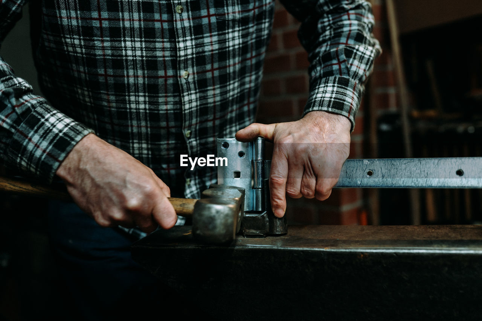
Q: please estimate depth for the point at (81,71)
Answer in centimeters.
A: 80.6 cm, roughly.
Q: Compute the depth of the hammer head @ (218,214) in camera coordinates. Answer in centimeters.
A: Looks like 58.2 cm.
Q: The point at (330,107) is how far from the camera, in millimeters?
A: It's 790 mm away.
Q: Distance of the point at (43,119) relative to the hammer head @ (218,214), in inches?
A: About 12.8 in, straight-line.
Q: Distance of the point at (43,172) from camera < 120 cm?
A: Yes.
